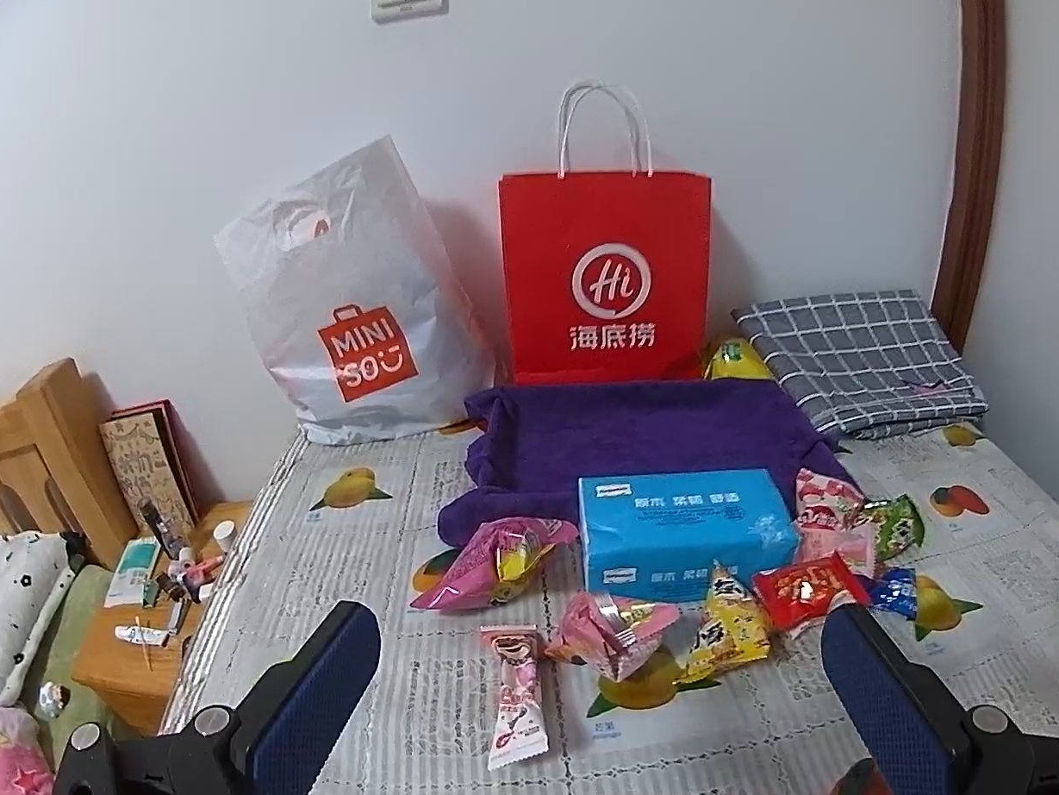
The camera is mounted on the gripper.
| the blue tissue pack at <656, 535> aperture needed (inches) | 3.9 |
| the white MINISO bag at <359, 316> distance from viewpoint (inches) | 19.2 |
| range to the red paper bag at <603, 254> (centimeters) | 53.3 |
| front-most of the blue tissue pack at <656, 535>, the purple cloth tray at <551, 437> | blue tissue pack |
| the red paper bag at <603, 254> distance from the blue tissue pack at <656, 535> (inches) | 12.5 |
